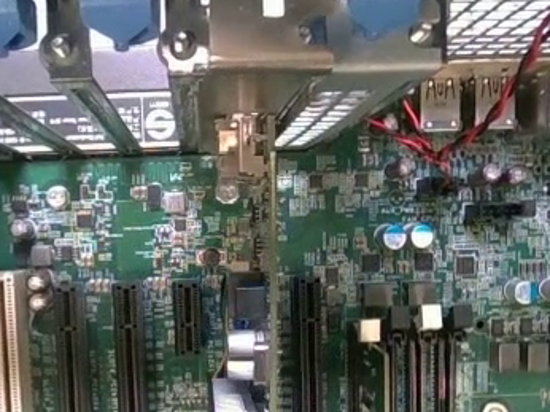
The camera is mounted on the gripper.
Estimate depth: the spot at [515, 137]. 8.8 inches
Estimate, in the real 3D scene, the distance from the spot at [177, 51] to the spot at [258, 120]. 1.5 inches
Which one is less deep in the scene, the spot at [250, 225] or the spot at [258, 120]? the spot at [258, 120]
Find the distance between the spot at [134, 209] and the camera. 8.3 inches
